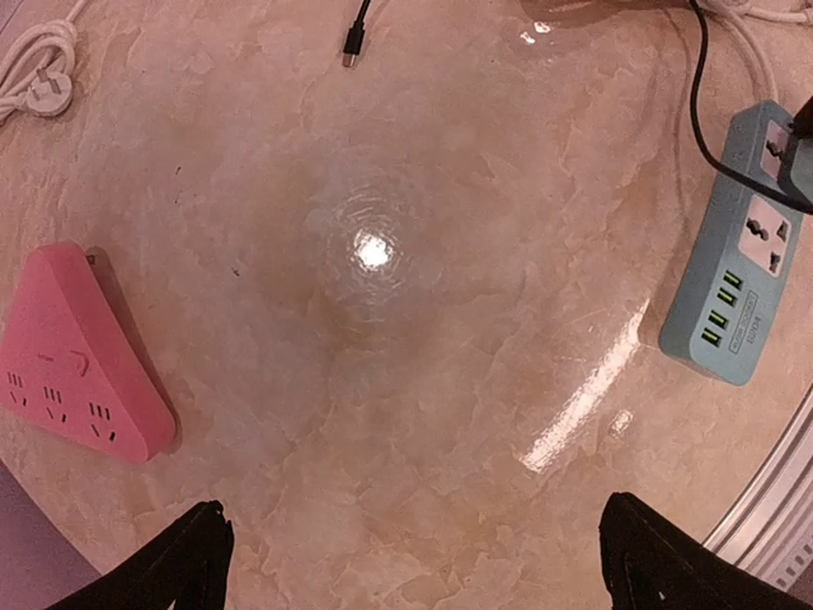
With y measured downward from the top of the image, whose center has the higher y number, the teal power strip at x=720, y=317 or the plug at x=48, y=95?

The teal power strip

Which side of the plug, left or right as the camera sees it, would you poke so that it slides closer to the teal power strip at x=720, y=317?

Left

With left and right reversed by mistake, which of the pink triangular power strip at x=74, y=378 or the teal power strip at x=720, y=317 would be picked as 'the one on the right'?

The pink triangular power strip

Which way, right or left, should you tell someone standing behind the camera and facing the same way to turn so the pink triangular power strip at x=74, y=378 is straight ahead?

Left

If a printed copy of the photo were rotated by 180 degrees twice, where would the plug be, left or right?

Left

